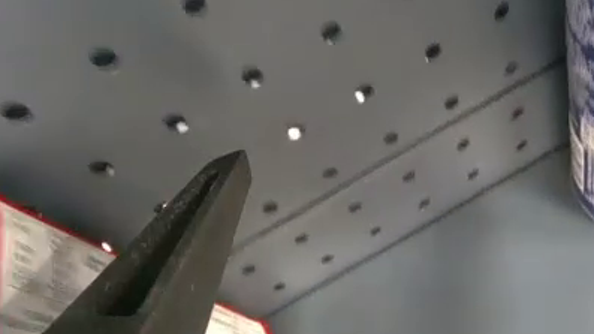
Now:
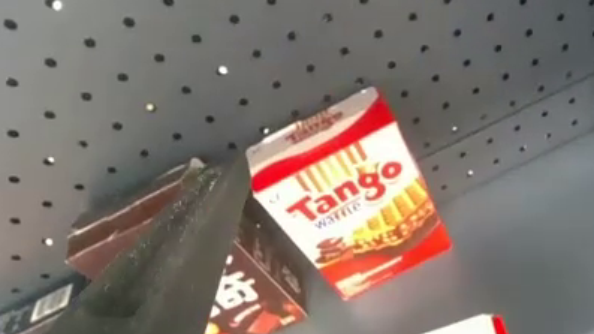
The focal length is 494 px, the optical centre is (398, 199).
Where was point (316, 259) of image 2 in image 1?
out of view
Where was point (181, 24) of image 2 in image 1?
out of view
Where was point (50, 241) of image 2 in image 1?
out of view
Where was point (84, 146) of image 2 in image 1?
out of view
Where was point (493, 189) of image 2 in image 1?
[371, 282]
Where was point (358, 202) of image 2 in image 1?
out of view
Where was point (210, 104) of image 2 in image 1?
out of view
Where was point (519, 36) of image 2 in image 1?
[382, 2]
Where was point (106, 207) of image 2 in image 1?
out of view
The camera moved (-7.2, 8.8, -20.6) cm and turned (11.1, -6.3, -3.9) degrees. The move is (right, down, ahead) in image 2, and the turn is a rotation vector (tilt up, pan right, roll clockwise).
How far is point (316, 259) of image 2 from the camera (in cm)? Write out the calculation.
In image 1: out of view, so can't triangulate
Estimated depth ≈ 35.4 cm
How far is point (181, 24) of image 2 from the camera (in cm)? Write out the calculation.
In image 1: out of view, so can't triangulate
Estimated depth ≈ 28.3 cm
